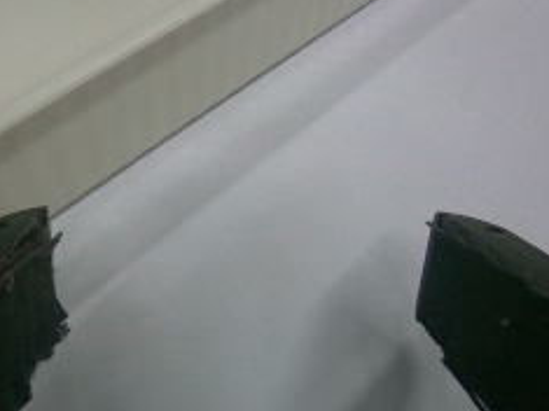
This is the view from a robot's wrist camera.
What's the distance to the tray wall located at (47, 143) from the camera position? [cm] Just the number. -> 10.1
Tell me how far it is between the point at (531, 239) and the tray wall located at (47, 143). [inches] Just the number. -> 4.5
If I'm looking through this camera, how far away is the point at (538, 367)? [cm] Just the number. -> 7.4
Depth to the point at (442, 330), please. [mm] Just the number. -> 93
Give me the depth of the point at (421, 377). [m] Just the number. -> 0.110
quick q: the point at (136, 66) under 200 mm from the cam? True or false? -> True
